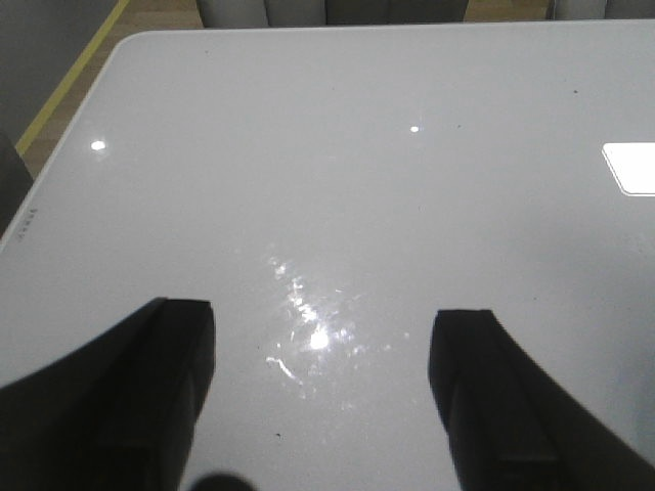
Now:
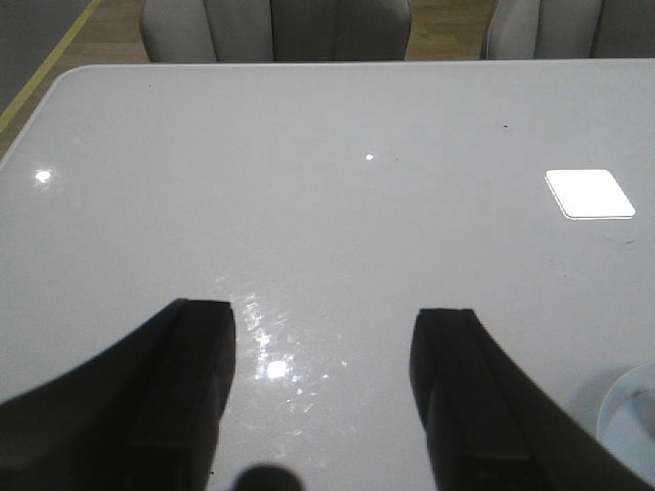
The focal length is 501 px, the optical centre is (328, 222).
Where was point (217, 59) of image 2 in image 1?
[269, 23]
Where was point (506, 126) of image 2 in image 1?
[575, 91]
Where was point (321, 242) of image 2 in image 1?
[376, 211]
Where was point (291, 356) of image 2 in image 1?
[346, 324]
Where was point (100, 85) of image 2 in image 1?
[156, 52]
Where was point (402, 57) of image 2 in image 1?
[461, 19]
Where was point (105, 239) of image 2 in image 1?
[165, 205]
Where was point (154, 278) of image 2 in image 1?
[211, 243]
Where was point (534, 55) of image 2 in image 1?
[605, 14]
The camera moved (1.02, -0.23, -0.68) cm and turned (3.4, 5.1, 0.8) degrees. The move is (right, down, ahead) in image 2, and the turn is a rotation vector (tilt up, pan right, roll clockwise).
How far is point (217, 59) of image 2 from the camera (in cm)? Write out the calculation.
Match in image 1: (269, 23)
Lens distortion: small
Corrected for the turn = (269, 23) rotated by (-3.4, -5.1, -0.8) degrees = (222, 55)
Parallax in x = 222 - 217 = 5 px, too small to triangulate
Depth by eye ≈ 101.1 cm
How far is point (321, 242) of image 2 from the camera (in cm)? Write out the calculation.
Match in image 1: (376, 211)
Lens distortion: small
Corrected for the turn = (376, 211) rotated by (-3.4, -5.1, -0.8) degrees = (331, 240)
Parallax in x = 331 - 321 = 10 px
Pixels from centre = 331 - 328 = 3 px
Depth = (focal length * move right - pixels from centre * move ahead) / parallax = (501 * 1.02 - 3 * (-0.68)) / 10 = (511.02 - (-2.04)) / 10 = 513.06 / 10 = 51.3 cm
